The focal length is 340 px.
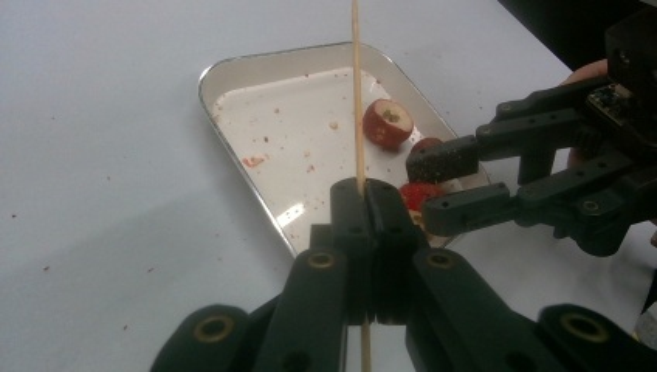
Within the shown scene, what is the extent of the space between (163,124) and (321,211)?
93mm

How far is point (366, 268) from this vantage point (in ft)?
0.25

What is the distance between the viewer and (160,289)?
5.28 inches

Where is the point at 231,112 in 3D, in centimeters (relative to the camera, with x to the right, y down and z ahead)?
(-5.4, -4.1, 18.9)

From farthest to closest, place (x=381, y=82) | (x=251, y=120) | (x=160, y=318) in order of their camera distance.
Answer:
1. (x=381, y=82)
2. (x=251, y=120)
3. (x=160, y=318)

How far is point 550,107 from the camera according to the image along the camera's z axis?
0.19m

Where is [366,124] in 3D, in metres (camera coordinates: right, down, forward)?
(0.025, -0.038, 0.212)

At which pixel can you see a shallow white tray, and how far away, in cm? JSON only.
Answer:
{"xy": [231, 73], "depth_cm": 19.1}

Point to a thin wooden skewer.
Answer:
(357,93)

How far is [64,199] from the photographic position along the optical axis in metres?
0.14

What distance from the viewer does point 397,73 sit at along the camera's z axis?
247 mm

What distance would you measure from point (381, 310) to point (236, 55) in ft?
0.64

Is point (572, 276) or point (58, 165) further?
point (572, 276)

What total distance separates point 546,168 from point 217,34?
0.22m

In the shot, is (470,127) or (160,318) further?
(470,127)

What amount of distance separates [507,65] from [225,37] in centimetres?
30.3

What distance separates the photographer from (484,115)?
0.970 ft

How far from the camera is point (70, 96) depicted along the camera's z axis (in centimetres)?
16.1

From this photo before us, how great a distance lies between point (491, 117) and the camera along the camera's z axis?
0.982ft
